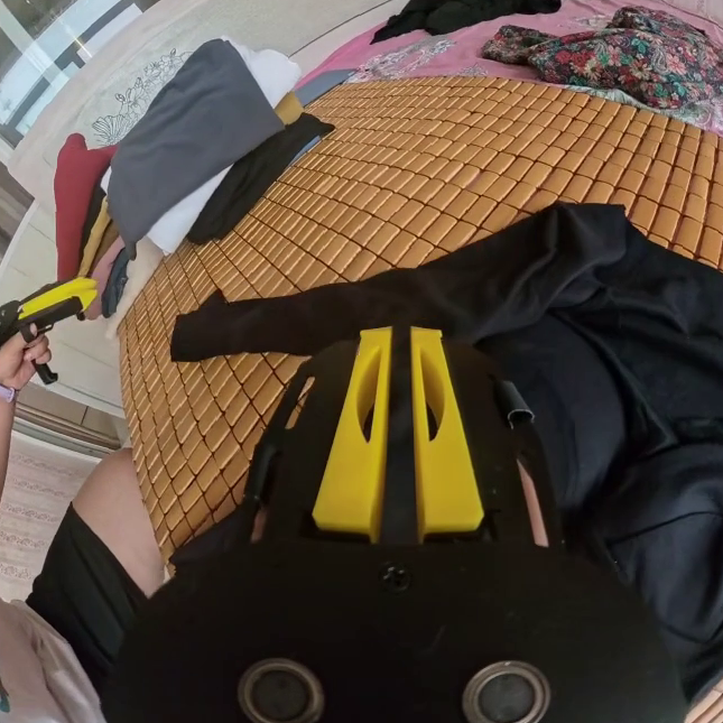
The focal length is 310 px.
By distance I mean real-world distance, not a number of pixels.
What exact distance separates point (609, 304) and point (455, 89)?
0.45 meters

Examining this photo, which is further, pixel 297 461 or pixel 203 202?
pixel 203 202

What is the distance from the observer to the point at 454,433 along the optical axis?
7.5cm

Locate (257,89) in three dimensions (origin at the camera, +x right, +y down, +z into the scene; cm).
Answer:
(-16.2, -37.8, 32.6)

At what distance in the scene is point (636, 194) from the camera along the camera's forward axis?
0.19m

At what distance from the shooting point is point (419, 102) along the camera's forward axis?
395 mm

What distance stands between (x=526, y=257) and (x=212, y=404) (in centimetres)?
34.2

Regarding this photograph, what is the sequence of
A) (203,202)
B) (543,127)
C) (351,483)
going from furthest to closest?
(203,202) → (543,127) → (351,483)

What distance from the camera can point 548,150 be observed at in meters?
0.25

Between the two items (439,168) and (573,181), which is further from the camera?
(439,168)

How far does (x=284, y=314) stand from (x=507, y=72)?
52.9 cm

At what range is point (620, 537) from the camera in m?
0.12

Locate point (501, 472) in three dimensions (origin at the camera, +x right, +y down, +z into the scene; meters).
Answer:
(0.032, 0.026, 0.065)

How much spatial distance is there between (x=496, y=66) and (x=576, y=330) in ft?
1.73

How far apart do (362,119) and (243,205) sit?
0.851 ft

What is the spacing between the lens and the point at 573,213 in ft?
0.64

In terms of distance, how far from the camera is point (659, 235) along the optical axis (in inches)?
6.64

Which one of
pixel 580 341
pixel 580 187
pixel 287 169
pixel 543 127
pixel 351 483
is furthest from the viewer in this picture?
pixel 287 169

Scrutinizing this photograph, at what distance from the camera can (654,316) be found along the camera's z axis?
0.502 feet

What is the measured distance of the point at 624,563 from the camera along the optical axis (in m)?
0.12

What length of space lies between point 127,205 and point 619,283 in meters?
0.60

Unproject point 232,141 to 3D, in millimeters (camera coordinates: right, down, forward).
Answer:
(-192, -302, 355)

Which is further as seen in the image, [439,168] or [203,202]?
[203,202]
